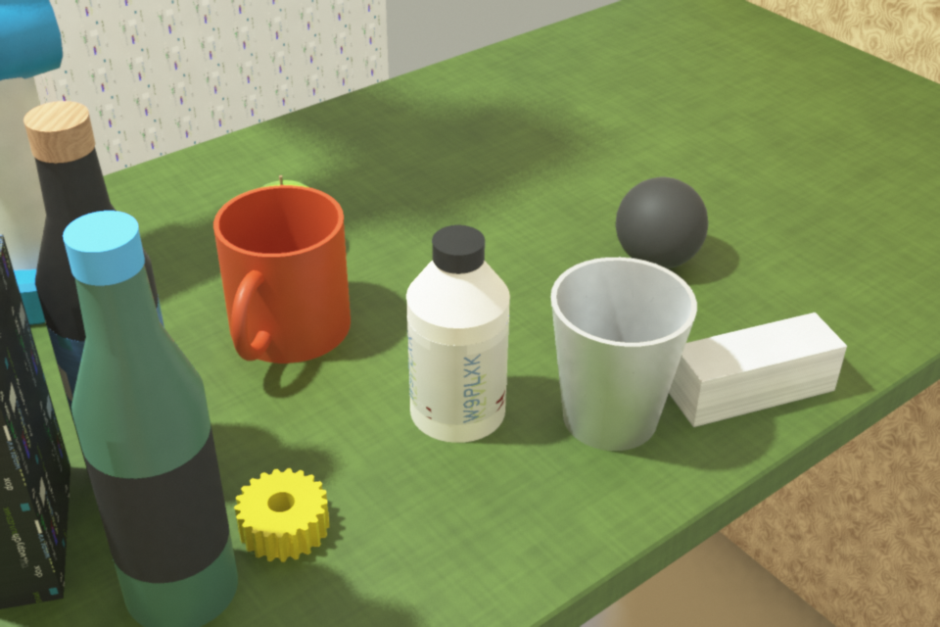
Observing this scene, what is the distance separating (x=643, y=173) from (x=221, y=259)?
38.3cm

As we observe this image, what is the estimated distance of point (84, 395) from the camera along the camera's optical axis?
1.689ft

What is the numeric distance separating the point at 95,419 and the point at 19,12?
1.000 ft

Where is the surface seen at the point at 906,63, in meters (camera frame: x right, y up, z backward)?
(0.419, 0.240, -1.111)

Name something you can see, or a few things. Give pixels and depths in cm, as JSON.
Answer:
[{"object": "ball", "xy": [662, 221], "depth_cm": 80.9}, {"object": "mug", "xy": [285, 284], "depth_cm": 72.8}]

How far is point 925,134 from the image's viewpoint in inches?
39.96

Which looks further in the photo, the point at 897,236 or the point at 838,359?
the point at 897,236

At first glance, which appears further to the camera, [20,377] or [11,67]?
[11,67]

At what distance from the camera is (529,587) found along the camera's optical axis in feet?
2.052

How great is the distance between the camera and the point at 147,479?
530 millimetres

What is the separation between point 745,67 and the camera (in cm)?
111.4

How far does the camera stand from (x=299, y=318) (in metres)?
0.747

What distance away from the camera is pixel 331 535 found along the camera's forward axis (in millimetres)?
653

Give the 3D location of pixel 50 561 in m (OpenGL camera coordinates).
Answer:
(-0.216, -0.128, -0.597)

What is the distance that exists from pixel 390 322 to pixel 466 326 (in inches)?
6.16

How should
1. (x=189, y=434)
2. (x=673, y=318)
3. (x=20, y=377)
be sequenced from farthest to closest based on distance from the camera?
(x=673, y=318) > (x=20, y=377) > (x=189, y=434)

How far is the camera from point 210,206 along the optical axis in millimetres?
915

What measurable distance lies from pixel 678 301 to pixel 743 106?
42.4 cm
